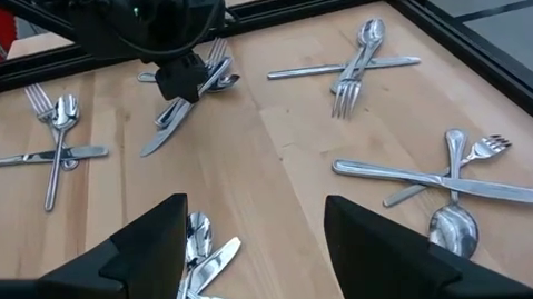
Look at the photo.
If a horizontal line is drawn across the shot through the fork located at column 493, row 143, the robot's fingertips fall below it.
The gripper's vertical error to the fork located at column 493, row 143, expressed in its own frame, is 8.2 cm down.
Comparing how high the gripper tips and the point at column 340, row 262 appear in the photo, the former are higher.
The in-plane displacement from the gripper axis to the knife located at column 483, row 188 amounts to 24.7 cm right and 11.0 cm down.
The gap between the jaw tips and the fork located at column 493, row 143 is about 40.2 cm.
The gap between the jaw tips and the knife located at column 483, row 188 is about 35.0 cm.
